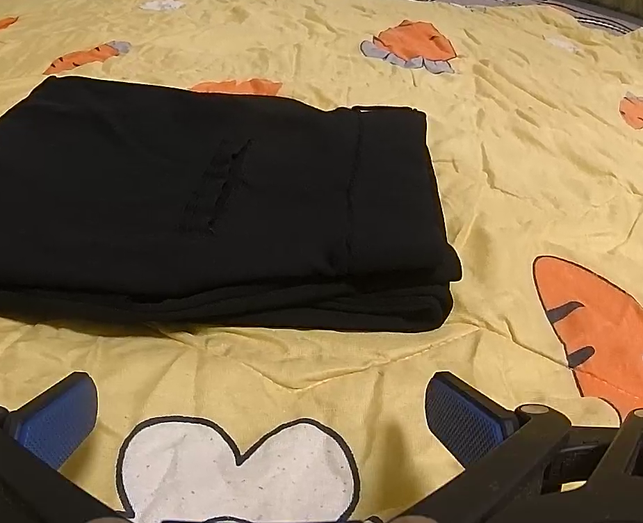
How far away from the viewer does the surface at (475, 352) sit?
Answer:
205 mm
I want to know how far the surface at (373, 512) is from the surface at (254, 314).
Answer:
93 mm
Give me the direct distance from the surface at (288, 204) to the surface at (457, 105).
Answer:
231 mm
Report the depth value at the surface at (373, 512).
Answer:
150 mm
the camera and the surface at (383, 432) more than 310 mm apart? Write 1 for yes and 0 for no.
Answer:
0
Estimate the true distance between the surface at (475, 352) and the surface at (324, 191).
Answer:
101 mm
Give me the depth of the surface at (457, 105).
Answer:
399 mm
